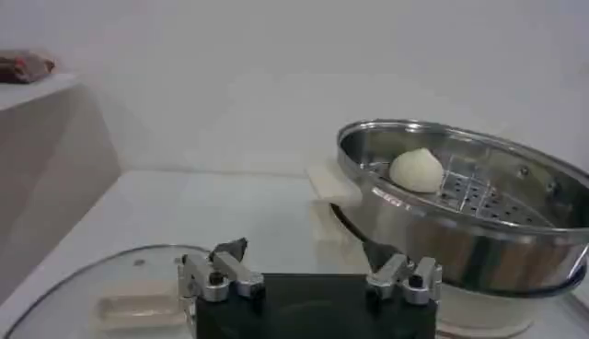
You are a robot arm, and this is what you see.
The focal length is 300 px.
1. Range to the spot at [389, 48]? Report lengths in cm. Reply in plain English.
The spot at [389, 48] sits about 63.0 cm away.
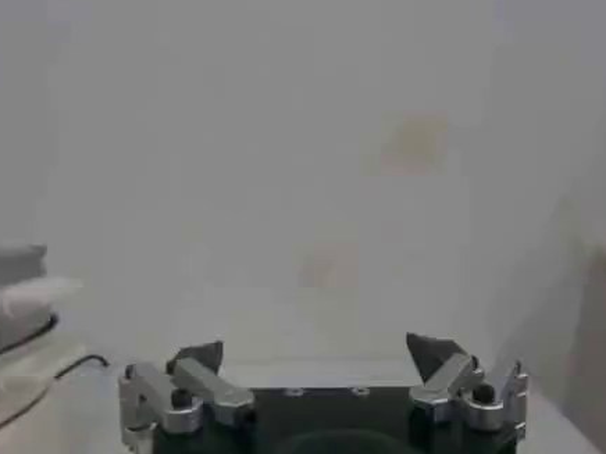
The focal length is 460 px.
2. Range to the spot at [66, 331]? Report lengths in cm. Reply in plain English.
The spot at [66, 331] sits about 73.5 cm away.
